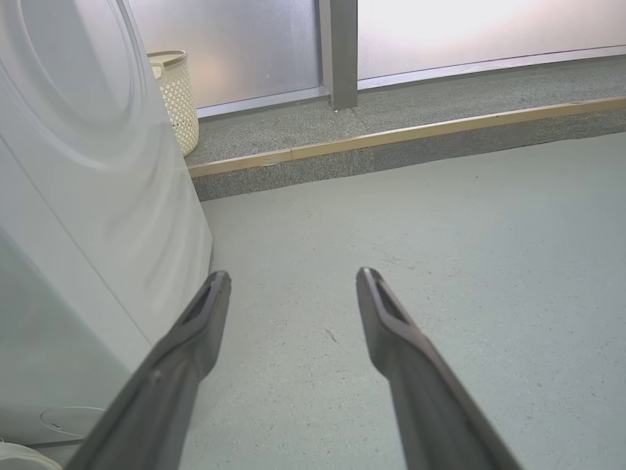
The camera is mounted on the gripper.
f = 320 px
<question>The point at (156, 153) or the point at (422, 292), which one's closer?
A. the point at (156, 153) B. the point at (422, 292)</question>
<answer>A. the point at (156, 153)</answer>
<question>How much distance separates the camera from the point at (370, 65)?
A. 42.9 inches B. 72.2 inches</question>
<answer>A. 42.9 inches</answer>
<question>Depth of the point at (216, 221) from the viewer?
A. 16.5 inches B. 33.7 inches C. 140.7 inches D. 68.9 inches</question>
<answer>B. 33.7 inches</answer>
<question>how far away is the point at (156, 153) from the point at (326, 388)
A. 64.0 inches B. 17.9 inches C. 33.8 inches D. 121.1 inches</question>
<answer>B. 17.9 inches</answer>
